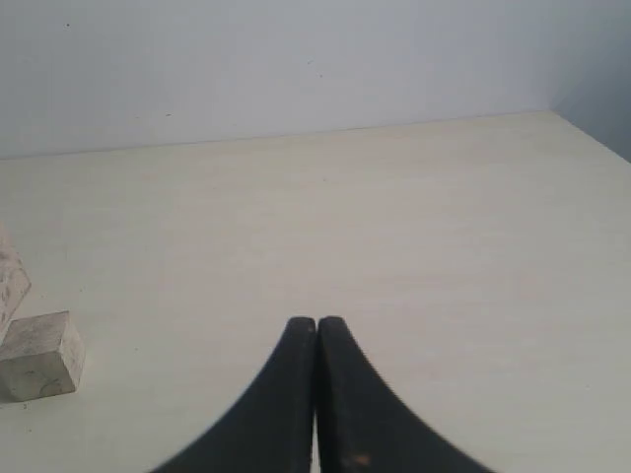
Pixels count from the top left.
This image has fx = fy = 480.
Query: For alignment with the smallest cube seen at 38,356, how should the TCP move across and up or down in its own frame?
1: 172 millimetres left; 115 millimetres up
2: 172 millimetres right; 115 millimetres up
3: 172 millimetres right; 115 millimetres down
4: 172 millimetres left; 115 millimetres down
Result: 4
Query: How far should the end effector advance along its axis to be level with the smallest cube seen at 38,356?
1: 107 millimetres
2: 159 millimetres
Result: 2
